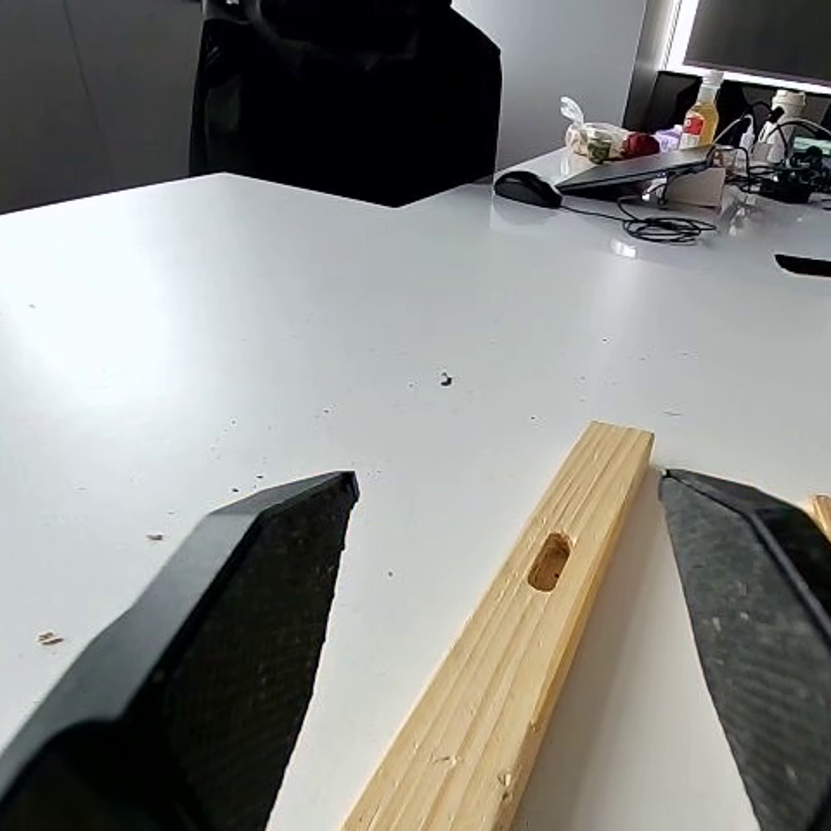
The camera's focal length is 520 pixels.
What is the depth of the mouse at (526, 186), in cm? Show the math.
Physical size ≈ 10.0 cm
Endpoints: (497, 179), (560, 195)
Apparent size = √((560 - 497)² + (195 - 179)²) = 65 px
Depth = focal length · physical size / apparent size = 520 · 10.0 / 65 = 80.0 cm
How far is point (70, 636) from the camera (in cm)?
16.8
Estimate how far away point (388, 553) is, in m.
0.21
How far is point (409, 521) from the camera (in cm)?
22.6
